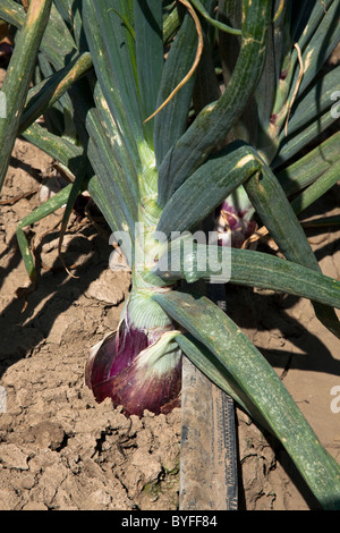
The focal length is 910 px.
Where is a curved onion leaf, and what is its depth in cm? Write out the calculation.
Position in the image: (207, 187)
Endpoints: (159, 230), (251, 147)
Span in the image = sqrt((251 - 159)^2 + (230 - 147)^2) = 124 px
Real span ≈ 11.0 cm
Depth = focal length * real span / span in the image = 910 * 11.0 / 124 = 80.7 cm
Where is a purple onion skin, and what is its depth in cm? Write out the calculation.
Position in the image: (132, 375)
Endpoints: (98, 349), (173, 407)
Span in the image = sqrt((173 - 98)^2 + (407 - 349)^2) = 95 px
Real span ≈ 9.4 cm
Depth = focal length * real span / span in the image = 910 * 9.4 / 95 = 90.0 cm
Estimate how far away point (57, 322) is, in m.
1.00
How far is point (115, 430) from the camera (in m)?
0.88
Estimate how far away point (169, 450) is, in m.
0.88
